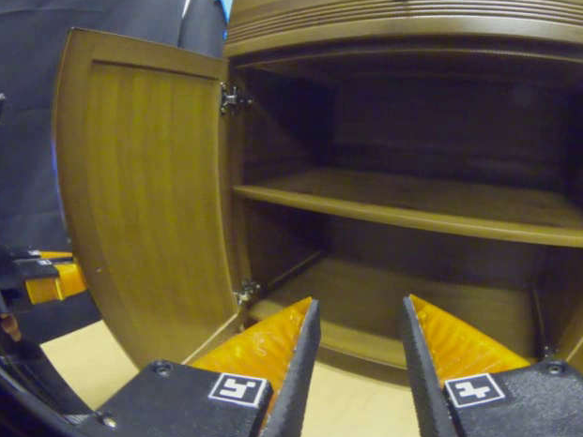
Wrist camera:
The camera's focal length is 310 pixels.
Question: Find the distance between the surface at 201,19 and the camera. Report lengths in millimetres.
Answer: Around 883 mm.

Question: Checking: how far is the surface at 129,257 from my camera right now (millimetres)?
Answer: Around 264 mm.

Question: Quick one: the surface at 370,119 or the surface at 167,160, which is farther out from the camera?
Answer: The surface at 370,119.

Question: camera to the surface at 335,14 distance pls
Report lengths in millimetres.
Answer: Around 209 mm.

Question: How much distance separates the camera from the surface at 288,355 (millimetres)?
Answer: Around 96 mm.

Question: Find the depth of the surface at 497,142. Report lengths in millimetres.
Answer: Around 388 mm.

